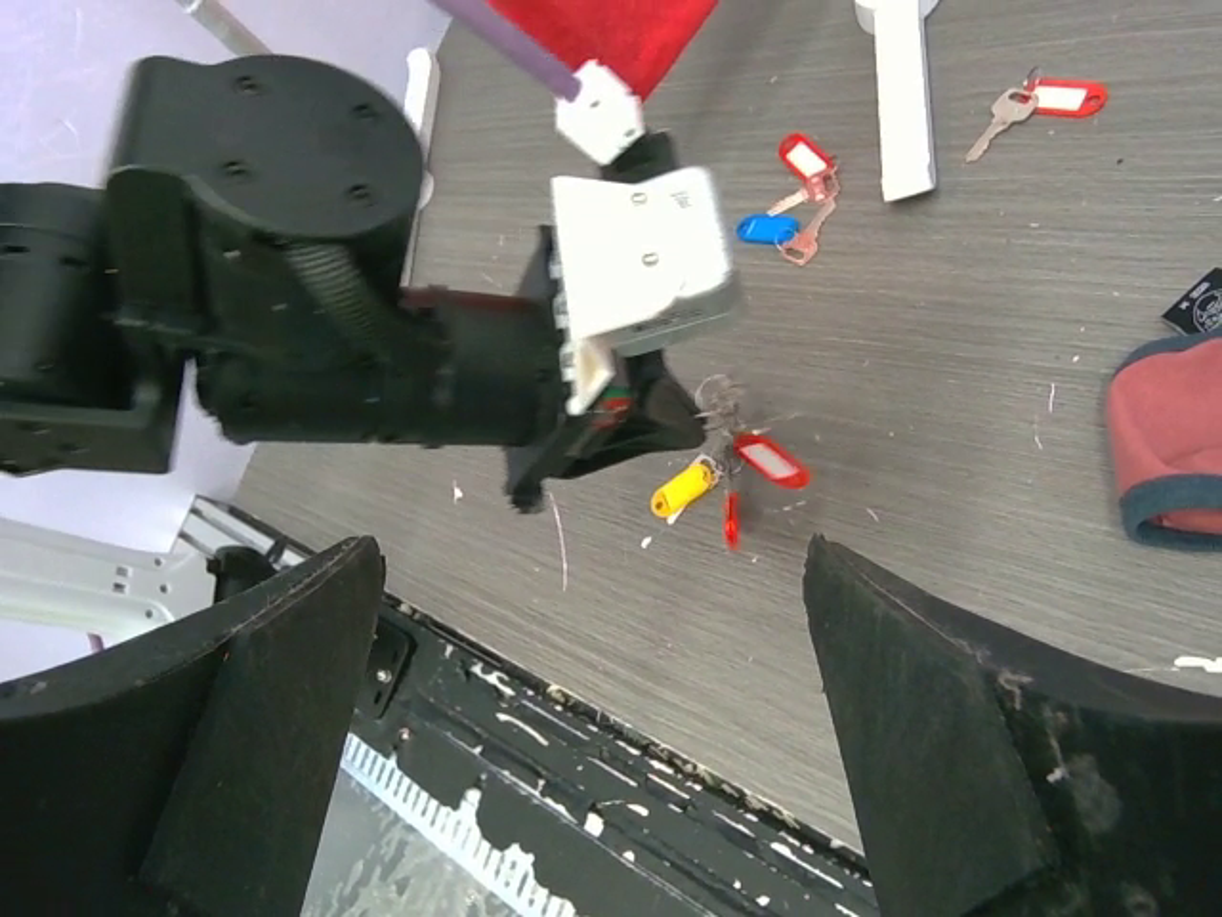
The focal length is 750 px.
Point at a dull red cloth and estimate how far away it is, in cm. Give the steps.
Position in the image: (1165, 396)
Edges: (1164, 341), (1164, 541)
Size in the image = 541 − 341 = 200 px
Physical size ≈ 10.0 cm
Depth = focal length × physical size ÷ size in the image = 750 × 10.0 ÷ 200 = 37.5 cm
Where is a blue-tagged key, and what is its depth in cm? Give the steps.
Position in the image: (757, 230)
Edges: (737, 229), (799, 229)
Size in the image = 799 − 737 = 62 px
Physical size ≈ 4.6 cm
Depth = focal length × physical size ÷ size in the image = 750 × 4.6 ÷ 62 = 55.6 cm
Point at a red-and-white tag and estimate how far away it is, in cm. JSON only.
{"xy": [804, 153], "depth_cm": 53.4}
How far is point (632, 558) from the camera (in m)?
0.516
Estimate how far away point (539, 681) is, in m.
0.527
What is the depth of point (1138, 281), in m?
0.401
